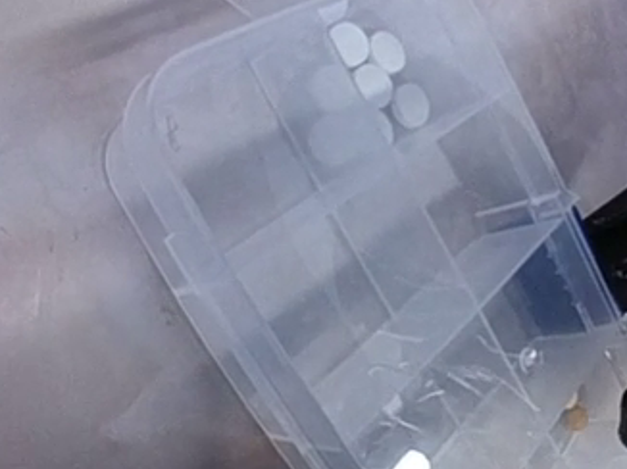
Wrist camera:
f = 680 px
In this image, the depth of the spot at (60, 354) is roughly 9 centimeters.
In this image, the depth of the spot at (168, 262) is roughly 10 centimeters.
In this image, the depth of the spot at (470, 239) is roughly 13 centimeters.
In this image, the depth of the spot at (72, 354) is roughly 9 centimeters.
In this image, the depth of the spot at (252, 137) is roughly 11 centimeters.
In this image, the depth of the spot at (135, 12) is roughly 10 centimeters.
